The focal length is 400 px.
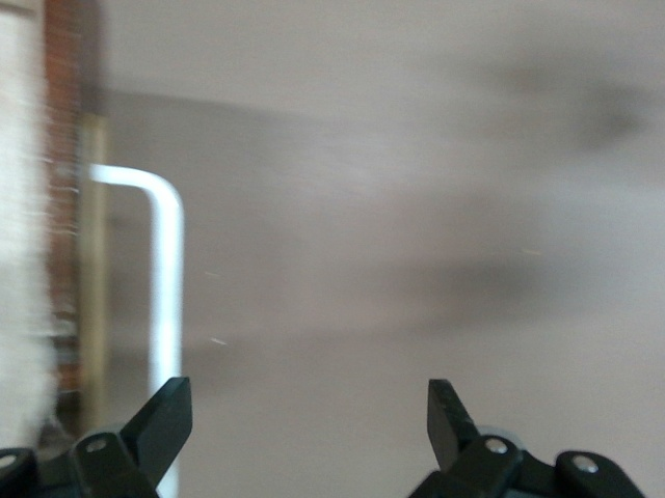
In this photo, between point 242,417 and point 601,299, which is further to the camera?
point 601,299

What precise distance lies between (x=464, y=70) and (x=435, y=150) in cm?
8.1

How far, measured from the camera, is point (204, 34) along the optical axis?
12.04 inches

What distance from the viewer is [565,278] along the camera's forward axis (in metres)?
0.425

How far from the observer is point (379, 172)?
356 millimetres

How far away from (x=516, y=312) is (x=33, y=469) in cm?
40.5

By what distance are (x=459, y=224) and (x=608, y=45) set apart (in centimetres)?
25.4

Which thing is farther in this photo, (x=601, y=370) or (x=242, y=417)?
(x=601, y=370)

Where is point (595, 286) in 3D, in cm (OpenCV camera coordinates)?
(28.5, 3.7, 43.8)

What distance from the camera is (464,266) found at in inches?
15.31

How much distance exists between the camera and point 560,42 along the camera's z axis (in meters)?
0.399

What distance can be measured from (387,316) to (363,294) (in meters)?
0.032

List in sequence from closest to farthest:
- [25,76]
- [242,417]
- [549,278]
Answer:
1. [25,76]
2. [242,417]
3. [549,278]

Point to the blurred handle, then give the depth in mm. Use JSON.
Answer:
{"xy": [161, 302], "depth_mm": 313}

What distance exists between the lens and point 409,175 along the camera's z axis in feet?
1.196

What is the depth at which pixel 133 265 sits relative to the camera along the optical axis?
12.00 inches

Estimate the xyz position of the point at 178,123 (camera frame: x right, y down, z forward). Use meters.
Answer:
(-0.120, -0.099, 0.306)

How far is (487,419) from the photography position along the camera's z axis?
410 millimetres
